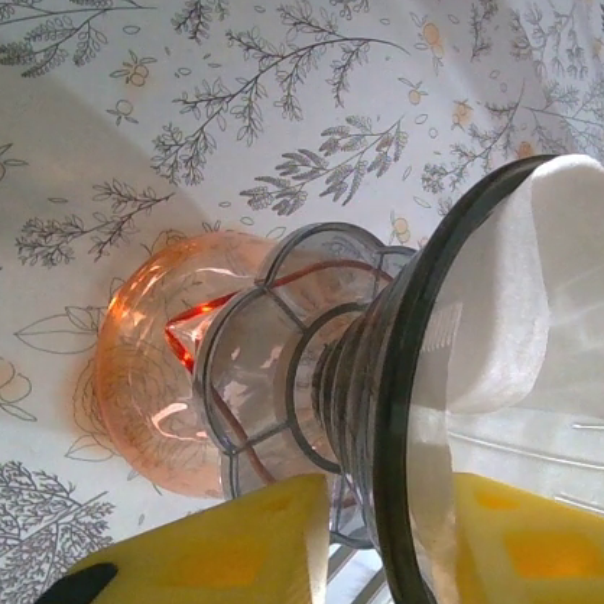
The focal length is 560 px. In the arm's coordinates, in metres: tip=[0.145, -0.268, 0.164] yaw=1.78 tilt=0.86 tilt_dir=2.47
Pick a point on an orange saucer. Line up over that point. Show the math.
Orange saucer: at (146, 366)
Where the gripper would land: (385, 498)
Gap right in the picture ≈ 0.012 m (measured in the arm's xy plane; from this camera angle, the point appears left of the landing spot)
Gap up in the picture ≈ 0.014 m
Picture right, in the arm's axes = (cos(yaw), sin(yaw)) = (cos(1.78), sin(1.78)) = (-0.208, 0.978)
Picture up, in the arm's axes = (-sin(yaw), cos(yaw)) = (-0.978, -0.208)
Move = gap right * picture right + gap up * picture up = 0.012 * (-0.208, 0.978) + 0.014 * (-0.978, -0.208) = (-0.016, 0.009) m
Goal = tip + move = (0.145, -0.268) + (-0.016, 0.009) = (0.129, -0.259) m
Distance to move = sqrt((-0.016)^2 + 0.009^2) = 0.018 m
Lined up to begin with (within 0.02 m)? 0.018 < 0.02, so yes
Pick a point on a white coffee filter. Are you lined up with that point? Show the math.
White coffee filter: at (572, 278)
Where the gripper would land: (385, 498)
Gap right in the picture ≈ 0.065 m
Gap up in the picture ≈ 0.039 m
Picture right, in the arm's axes = (cos(yaw), sin(yaw)) = (cos(1.78), sin(1.78)) = (-0.208, 0.978)
Picture up, in the arm's axes = (-sin(yaw), cos(yaw)) = (-0.978, -0.208)
Move = gap right * picture right + gap up * picture up = 0.065 * (-0.208, 0.978) + 0.039 * (-0.978, -0.208) = (-0.052, 0.055) m
Goal = tip + move = (0.145, -0.268) + (-0.052, 0.055) = (0.093, -0.213) m
Distance to move = sqrt((-0.052)^2 + 0.055^2) = 0.076 m
Lined up (within 0.02 m)? 0.076 >= 0.02, so no
